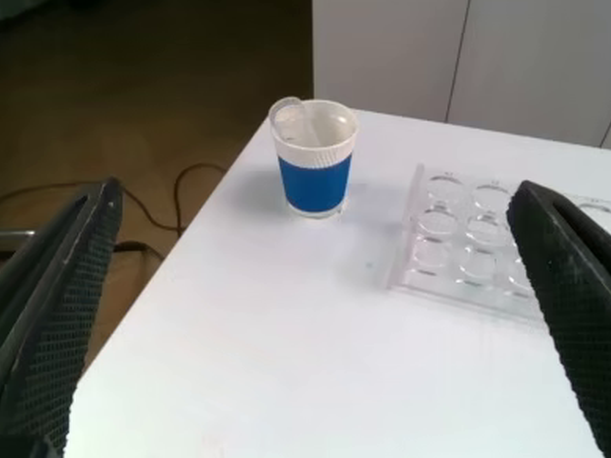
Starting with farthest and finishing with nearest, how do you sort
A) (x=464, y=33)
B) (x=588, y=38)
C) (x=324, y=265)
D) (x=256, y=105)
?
(x=256, y=105), (x=464, y=33), (x=588, y=38), (x=324, y=265)

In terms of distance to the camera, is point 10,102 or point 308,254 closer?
point 308,254

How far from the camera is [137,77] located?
221.0 centimetres

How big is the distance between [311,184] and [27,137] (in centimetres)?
188.3

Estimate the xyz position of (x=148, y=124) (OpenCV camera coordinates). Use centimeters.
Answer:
(-62.1, -41.2, 195.3)

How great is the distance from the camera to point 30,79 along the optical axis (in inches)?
88.36

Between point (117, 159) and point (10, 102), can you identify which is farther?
point (10, 102)

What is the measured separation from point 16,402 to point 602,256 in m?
0.103

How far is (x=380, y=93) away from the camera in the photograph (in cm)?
134.7

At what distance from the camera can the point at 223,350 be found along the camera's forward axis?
40.1 centimetres

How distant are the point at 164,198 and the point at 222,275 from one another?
49.86 inches

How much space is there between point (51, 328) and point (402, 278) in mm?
384

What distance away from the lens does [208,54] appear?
232.4cm

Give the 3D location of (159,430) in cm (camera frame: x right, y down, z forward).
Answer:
(-10.4, 14.4, 35.8)

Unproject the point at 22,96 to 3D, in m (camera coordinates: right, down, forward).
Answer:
(-1.260, -0.591, 2.150)

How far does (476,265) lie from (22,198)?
1703mm

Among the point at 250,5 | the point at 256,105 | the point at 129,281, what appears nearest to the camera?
the point at 129,281

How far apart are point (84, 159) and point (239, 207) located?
5.038ft

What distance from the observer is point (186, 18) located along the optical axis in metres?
2.605

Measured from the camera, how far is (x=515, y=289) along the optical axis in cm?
40.9

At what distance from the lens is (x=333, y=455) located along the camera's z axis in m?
0.344

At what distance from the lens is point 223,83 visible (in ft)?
7.021
